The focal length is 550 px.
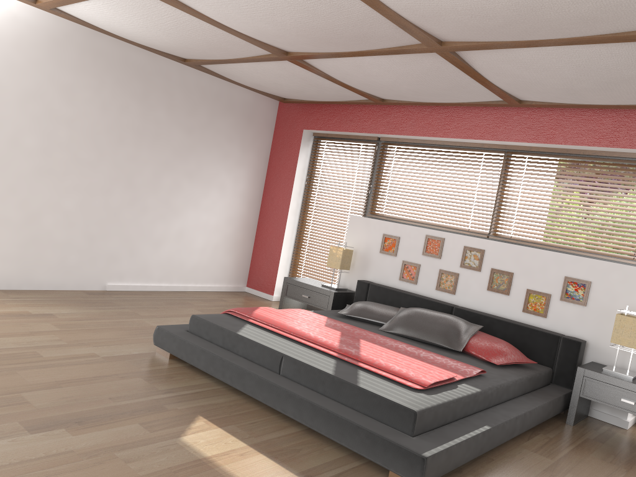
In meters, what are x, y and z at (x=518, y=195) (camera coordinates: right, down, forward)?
(1.83, -0.40, 5.05)

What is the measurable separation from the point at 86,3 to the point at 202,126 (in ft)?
7.12

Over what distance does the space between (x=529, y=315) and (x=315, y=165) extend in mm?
3118

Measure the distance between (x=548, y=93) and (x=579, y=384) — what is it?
2.12 m

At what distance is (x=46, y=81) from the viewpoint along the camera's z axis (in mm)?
4810

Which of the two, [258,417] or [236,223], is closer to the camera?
[258,417]

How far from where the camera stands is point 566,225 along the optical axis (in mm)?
4765

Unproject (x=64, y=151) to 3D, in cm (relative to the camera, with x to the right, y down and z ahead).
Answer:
(-231, -80, 503)

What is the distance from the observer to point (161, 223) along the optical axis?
5.92 m

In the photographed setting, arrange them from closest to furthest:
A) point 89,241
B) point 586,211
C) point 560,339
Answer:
point 560,339, point 586,211, point 89,241

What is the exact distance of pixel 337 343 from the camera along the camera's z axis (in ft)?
11.7

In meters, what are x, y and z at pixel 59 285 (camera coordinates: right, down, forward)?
(-2.44, 0.44, 5.21)

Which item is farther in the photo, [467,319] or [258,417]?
[467,319]

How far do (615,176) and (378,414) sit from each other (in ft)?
10.3

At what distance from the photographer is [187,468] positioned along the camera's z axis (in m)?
2.36

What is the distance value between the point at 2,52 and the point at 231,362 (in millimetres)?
3290

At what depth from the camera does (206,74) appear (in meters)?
6.03

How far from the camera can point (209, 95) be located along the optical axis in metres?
6.10

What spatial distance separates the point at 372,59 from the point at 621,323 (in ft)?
8.57

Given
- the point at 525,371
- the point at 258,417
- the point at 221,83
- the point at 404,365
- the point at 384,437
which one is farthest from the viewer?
the point at 221,83

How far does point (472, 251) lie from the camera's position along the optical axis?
4985 millimetres

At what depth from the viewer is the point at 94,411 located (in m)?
2.75

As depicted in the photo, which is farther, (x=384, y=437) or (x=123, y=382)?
(x=123, y=382)
